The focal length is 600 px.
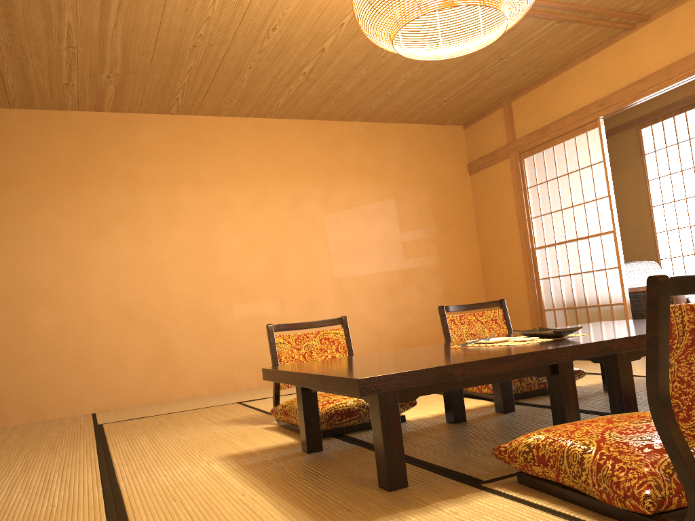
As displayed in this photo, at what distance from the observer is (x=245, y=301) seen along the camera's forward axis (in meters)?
5.42

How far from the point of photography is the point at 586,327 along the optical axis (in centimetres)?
298

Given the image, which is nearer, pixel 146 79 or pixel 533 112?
pixel 146 79

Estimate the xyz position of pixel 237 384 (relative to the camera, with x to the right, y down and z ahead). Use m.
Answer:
(-0.97, 0.99, 5.31)

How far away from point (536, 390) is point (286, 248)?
299 centimetres

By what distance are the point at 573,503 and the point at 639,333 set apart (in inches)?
36.6

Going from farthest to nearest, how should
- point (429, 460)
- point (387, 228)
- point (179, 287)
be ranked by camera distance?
point (387, 228)
point (179, 287)
point (429, 460)

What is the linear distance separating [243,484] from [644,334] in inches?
59.5

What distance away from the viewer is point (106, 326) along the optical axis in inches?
194

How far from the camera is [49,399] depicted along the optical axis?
4.71 metres

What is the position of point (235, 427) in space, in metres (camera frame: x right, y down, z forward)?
(-0.62, 0.85, 3.31)

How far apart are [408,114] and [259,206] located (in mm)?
1796

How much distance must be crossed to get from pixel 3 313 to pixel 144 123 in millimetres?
1939

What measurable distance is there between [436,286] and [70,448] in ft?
12.9

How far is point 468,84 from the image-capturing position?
5.41 m

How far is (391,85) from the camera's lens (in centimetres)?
523

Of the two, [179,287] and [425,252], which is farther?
[425,252]

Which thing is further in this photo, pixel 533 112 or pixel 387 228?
pixel 387 228

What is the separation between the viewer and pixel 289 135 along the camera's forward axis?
19.0 feet

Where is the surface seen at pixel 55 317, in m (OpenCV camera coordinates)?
(-2.32, 0.36, 4.79)

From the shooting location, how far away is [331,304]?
18.9ft

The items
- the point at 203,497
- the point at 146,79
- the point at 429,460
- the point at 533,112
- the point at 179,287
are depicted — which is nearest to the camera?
the point at 203,497

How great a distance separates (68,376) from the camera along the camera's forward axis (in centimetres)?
478
